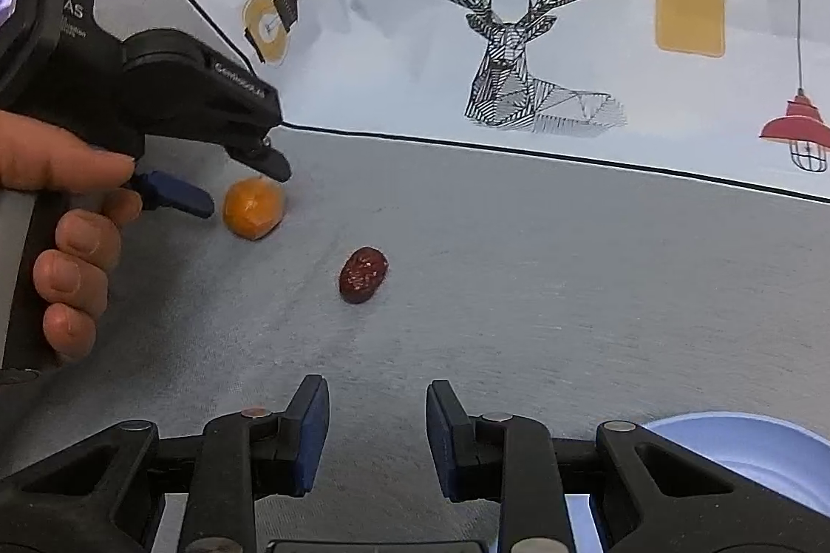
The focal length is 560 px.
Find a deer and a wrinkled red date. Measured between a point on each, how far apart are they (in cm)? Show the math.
Deer: at (508, 98), depth ≈ 41.5 cm
Wrinkled red date: at (364, 271), depth ≈ 30.2 cm
Gap across the image ≈ 17.2 cm
Depth gap = 41.5 - 30.2 = 11.3 cm
Total distance = √(gap across the image² + depth gap²) = √(17.2² + 11.3²) = 20.6 cm
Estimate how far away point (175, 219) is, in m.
0.384
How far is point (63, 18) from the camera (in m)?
0.172
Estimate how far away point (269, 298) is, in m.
0.323
